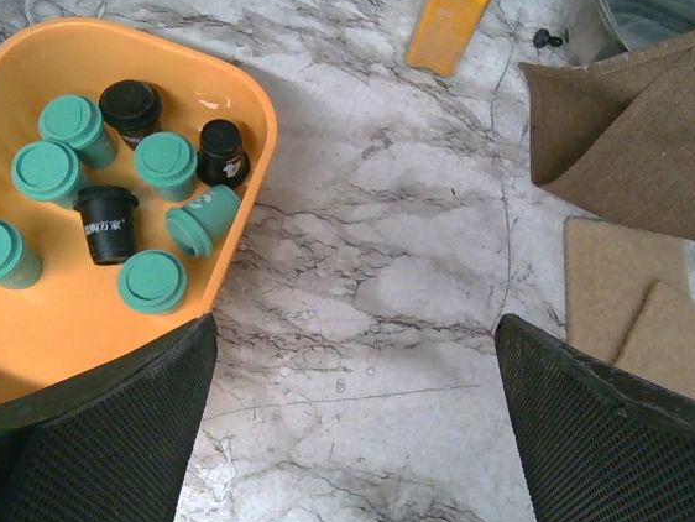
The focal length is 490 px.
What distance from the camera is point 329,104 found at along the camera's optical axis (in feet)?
1.226

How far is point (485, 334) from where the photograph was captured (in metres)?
0.333

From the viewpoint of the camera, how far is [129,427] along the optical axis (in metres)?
0.095

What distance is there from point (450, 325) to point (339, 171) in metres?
0.137

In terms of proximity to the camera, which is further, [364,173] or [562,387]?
[364,173]

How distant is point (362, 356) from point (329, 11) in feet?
0.924

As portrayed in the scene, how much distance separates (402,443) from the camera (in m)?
0.303

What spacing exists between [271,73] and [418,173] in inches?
5.36

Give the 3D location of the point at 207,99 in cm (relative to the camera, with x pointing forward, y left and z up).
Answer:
(32.1, 9.1, 10.5)

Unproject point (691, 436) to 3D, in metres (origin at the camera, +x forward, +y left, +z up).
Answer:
(0.060, -0.044, -0.022)

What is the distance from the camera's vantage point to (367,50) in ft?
1.296

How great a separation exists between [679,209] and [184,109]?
13.99 inches

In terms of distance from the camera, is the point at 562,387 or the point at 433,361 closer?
the point at 562,387

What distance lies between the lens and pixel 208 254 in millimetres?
307

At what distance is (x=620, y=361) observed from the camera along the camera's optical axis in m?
0.322

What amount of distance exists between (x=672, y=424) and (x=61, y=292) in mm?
322

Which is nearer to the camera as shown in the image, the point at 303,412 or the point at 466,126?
the point at 303,412

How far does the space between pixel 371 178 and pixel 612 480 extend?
29.9 centimetres

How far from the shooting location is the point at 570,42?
1.306 ft

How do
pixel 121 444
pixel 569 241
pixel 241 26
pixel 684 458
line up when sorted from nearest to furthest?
pixel 684 458, pixel 121 444, pixel 569 241, pixel 241 26

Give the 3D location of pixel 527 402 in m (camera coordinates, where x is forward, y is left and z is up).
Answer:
(0.118, -0.045, -0.035)

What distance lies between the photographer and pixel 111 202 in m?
0.292

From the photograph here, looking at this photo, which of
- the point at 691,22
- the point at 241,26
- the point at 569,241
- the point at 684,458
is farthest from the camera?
the point at 691,22
